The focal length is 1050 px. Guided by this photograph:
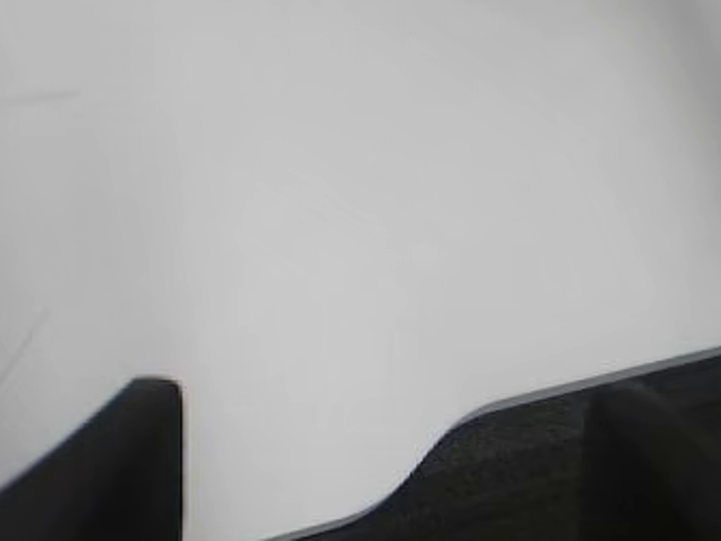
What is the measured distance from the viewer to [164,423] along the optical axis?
0.350 feet

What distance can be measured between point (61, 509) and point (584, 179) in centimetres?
35.8

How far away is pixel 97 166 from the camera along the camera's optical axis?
393 millimetres

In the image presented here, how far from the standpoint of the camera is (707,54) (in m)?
0.46

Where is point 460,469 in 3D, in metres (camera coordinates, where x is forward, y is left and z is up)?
(1.057, -0.099, -0.196)

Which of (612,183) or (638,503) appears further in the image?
(612,183)

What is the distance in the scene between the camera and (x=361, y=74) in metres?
0.43

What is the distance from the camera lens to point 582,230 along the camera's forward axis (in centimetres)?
41.1

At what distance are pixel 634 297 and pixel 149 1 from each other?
226 mm

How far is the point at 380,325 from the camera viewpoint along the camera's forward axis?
382 mm

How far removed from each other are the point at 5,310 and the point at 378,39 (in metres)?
0.18

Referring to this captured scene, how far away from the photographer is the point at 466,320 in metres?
0.39

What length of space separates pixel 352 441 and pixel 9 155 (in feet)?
0.54

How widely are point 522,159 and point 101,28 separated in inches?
6.92

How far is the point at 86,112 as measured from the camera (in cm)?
40.1

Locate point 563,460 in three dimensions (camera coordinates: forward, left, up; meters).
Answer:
(1.076, -0.205, -0.191)

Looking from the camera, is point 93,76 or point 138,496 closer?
point 138,496

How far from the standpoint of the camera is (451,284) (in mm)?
393

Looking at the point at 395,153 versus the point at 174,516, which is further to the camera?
the point at 395,153

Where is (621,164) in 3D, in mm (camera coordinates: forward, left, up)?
(427, -106, 43)

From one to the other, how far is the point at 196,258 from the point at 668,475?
0.30 metres
